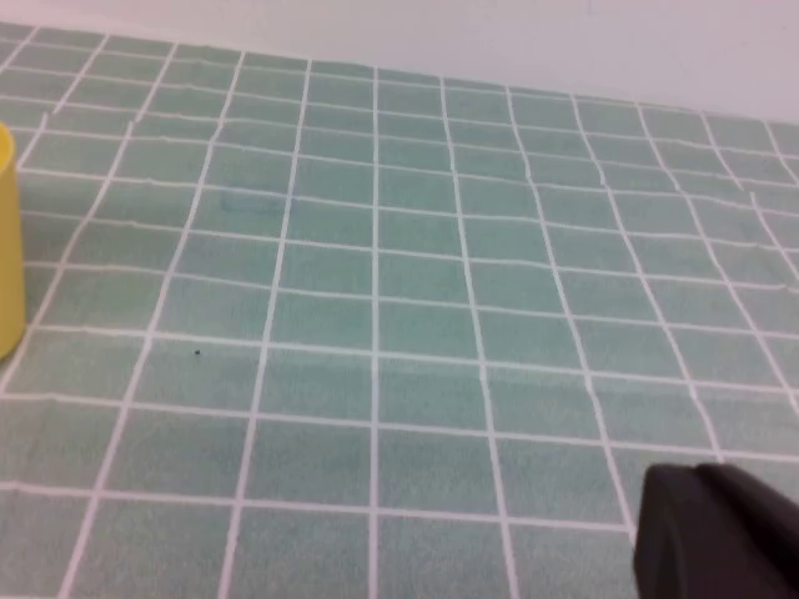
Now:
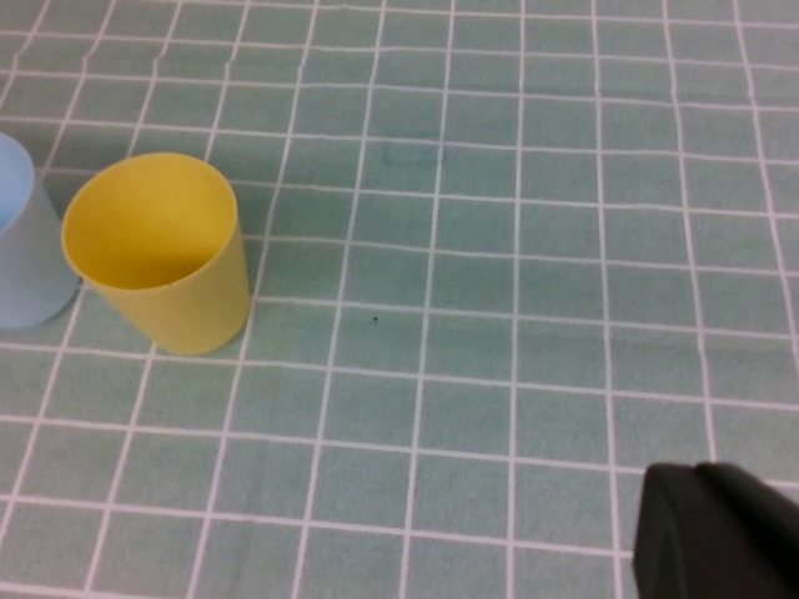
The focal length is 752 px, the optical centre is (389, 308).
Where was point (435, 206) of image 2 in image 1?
[280, 249]
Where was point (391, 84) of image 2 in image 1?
[235, 143]
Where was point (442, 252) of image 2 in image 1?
[287, 290]
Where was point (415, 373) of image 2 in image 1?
[245, 412]
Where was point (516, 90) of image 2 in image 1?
[371, 161]
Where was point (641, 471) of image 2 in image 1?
[539, 522]
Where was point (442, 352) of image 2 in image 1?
[283, 389]
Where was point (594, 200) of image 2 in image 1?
[458, 254]
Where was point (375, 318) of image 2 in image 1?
[197, 352]
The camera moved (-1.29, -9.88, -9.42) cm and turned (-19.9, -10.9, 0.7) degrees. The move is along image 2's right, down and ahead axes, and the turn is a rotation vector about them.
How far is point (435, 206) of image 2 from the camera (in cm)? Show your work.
Match in image 1: (280, 249)
Lens distortion: small
Corrected for the turn = (280, 249) rotated by (19.9, 10.9, -0.7) degrees = (419, -31)
Parallax in y = -31 − 206 = -237 px
Pixels from centre = -31 − 308 = -339 px
Depth = (focal length × move down − pixels from centre × move ahead) / parallax = (752 × (-9.88) − (-339) × (-9.42)) / (-237) = (-7429.76 − 3193.38) / (-237) = -10623.14 / (-237) = 44.8 cm
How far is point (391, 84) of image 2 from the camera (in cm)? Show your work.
Match in image 1: (235, 143)
Lens distortion: small
Corrected for the turn = (235, 143) rotated by (19.9, 10.9, -0.7) degrees = (366, -158)
Parallax in y = -158 − 84 = -242 px
Pixels from centre = -158 − 308 = -466 px
Depth = (focal length × move down − pixels from centre × move ahead) / parallax = (752 × (-9.88) − (-466) × (-9.42)) / (-242) = (-7429.76 − 4389.72) / (-242) = -11819.48 / (-242) = 48.8 cm
